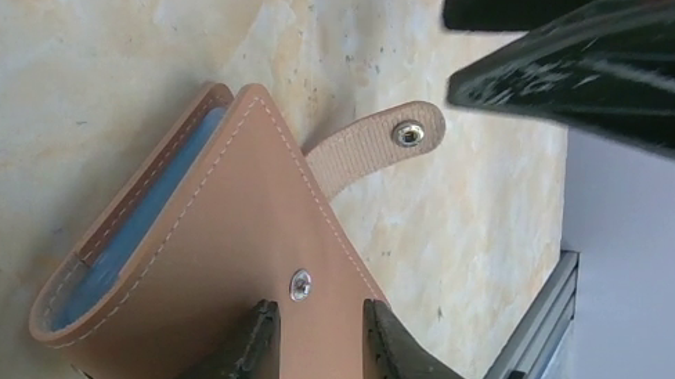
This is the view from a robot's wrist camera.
fingertips to the holder near 235,238 along approach axis: 0.007 meters
side shift to align with the holder near 235,238: 0.019 meters left
